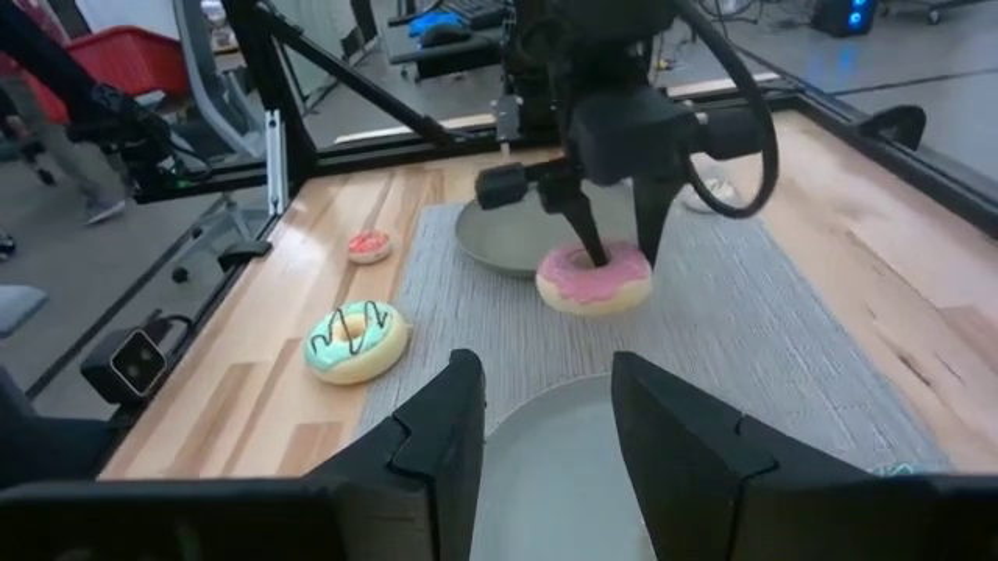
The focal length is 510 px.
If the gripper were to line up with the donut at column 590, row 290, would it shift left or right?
Right.
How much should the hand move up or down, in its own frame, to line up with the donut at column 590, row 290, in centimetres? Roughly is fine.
7 cm down.
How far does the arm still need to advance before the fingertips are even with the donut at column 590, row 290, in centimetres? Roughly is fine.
22 cm.
